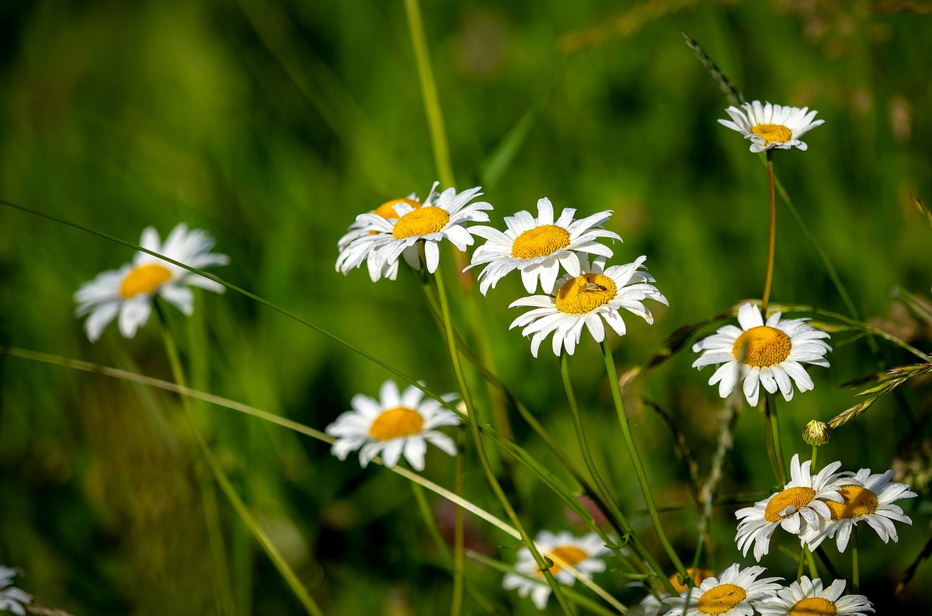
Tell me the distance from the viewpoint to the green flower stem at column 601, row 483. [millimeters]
366 millimeters
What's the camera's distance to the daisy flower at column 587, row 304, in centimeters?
36.6 centimeters
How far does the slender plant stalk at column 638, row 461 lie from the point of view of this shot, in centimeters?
36.0 centimeters
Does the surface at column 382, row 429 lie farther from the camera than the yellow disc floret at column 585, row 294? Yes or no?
Yes
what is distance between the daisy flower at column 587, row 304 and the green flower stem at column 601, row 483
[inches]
2.2 inches
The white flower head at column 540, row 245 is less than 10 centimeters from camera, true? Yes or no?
No
